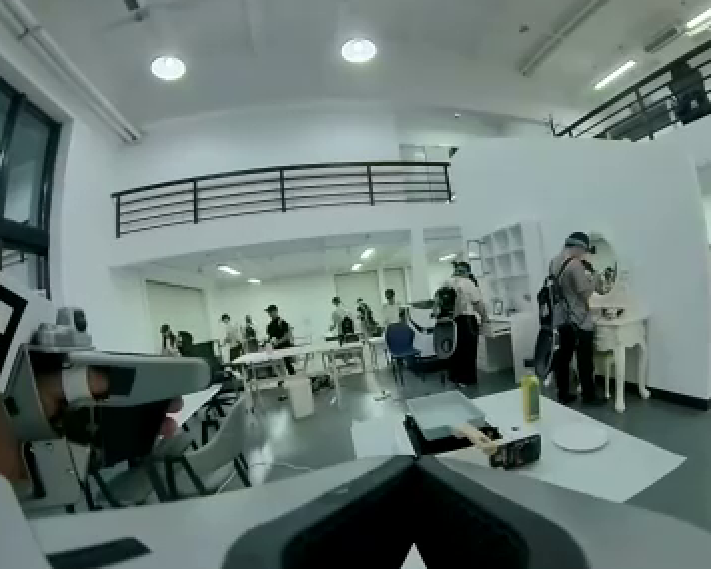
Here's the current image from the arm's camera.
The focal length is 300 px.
less depth (the pan near [441, 411] vs point [337, 209]):
the pan near [441, 411]
distance camera to point [285, 223]:
5.05 m
point [429, 91] observed depth:
5.51 m
point [573, 185] depth:
2.52 m
distance from camera to point [419, 351]:
4.07 m
point [441, 235] distance from lens:
5.55 m
